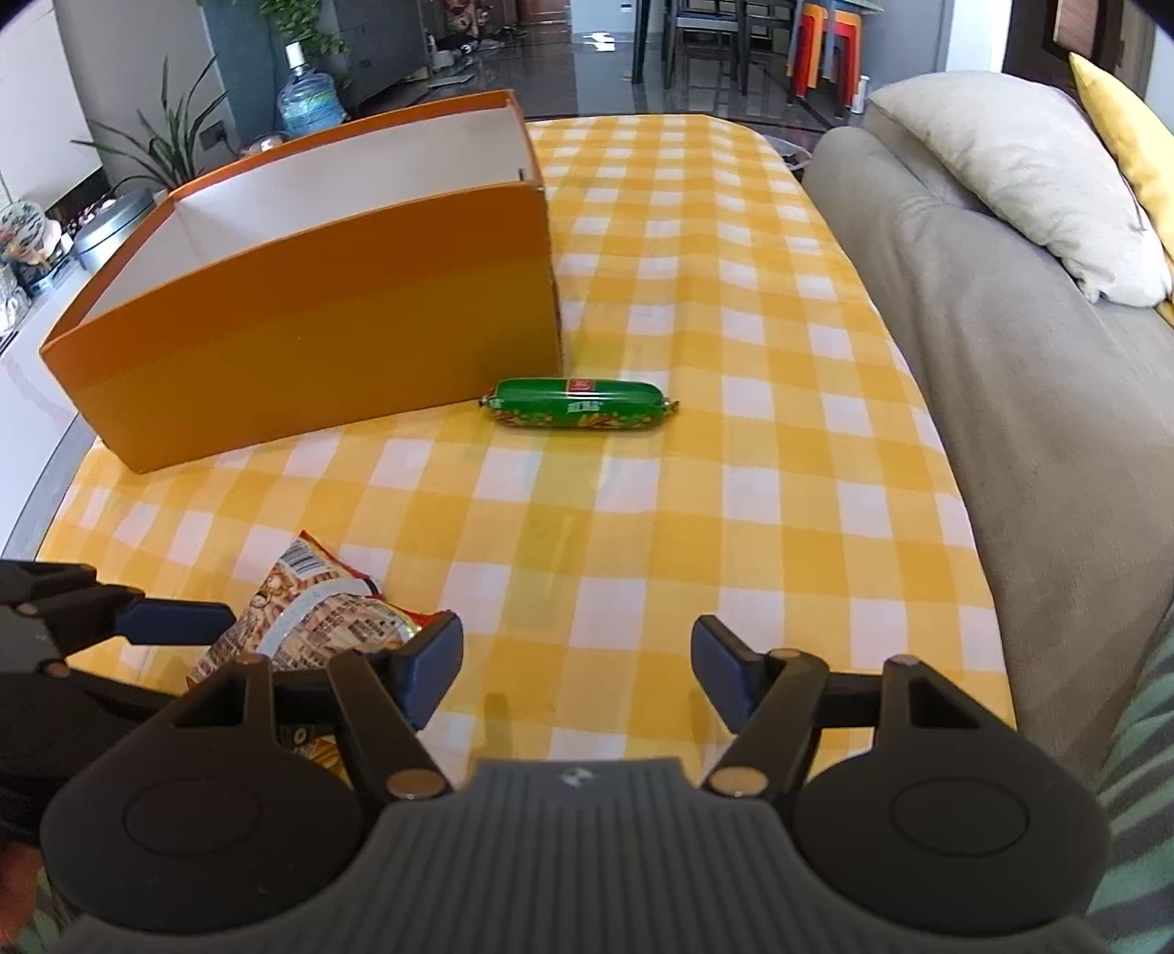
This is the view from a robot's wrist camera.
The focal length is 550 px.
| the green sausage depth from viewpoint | 25.8 centimetres |
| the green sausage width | 2.3 centimetres |
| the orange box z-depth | 21.2 centimetres |
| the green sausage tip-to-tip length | 9.5 centimetres |
